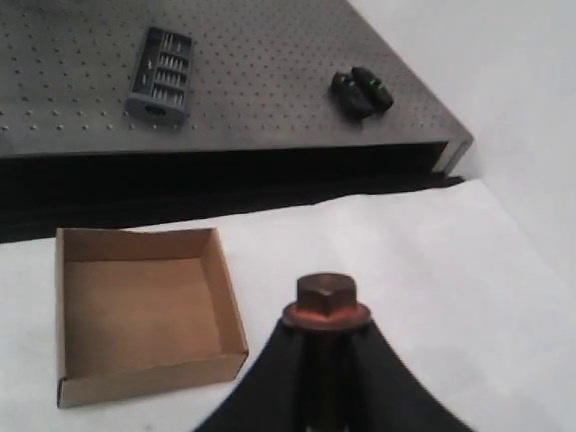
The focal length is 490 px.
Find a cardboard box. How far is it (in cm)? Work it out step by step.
Pixel: (150, 324)
Edges: (151, 233), (152, 393)
Span in pixels = sqrt((152 - 151)^2 + (393 - 233)^2) = 160 px
Physical span ≈ 15.5 cm
Distance from the camera = focal length * physical span / span in pixels = 490 * 15.5 / 160 = 47.5 cm
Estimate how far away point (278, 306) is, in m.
0.553
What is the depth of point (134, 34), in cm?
69.8
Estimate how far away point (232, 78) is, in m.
0.724
